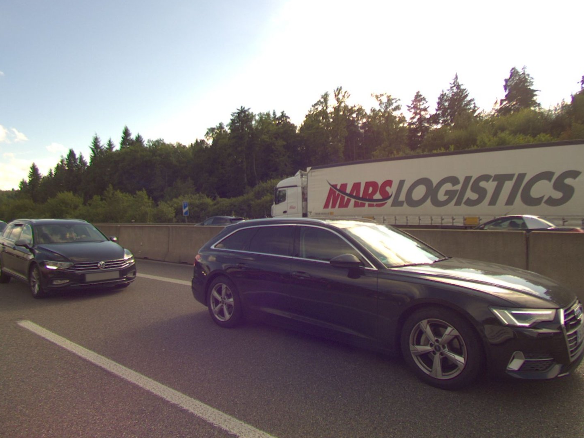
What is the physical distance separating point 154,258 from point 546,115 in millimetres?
52558

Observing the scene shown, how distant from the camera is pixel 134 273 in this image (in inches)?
307

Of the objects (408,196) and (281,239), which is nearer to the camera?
(281,239)

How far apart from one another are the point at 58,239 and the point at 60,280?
11.4ft

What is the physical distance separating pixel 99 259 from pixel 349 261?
4927mm

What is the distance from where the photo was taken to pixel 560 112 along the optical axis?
49.5 meters

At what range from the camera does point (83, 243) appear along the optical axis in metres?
7.63

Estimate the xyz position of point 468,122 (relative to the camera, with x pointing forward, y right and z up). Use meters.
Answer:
(63.59, 27.24, 14.53)

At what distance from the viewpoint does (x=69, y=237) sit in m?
8.80

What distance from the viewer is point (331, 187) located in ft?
71.8

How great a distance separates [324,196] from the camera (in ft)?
72.8

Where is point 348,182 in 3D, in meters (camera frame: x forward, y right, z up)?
(21.15, 2.93, 1.87)

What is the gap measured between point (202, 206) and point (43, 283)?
56.5 m

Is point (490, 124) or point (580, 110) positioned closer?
point (580, 110)

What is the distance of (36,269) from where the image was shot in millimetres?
7556

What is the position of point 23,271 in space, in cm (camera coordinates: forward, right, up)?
(805, -539, -103)

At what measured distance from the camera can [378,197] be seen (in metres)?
20.1

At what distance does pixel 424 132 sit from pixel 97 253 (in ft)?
204

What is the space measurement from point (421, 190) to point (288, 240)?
1482 cm

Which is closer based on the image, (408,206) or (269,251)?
(269,251)

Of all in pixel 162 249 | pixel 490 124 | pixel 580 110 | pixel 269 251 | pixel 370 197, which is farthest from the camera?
pixel 490 124

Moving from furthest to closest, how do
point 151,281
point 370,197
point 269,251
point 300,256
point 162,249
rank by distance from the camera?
1. point 370,197
2. point 162,249
3. point 151,281
4. point 269,251
5. point 300,256

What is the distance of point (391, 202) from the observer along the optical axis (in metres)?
19.7
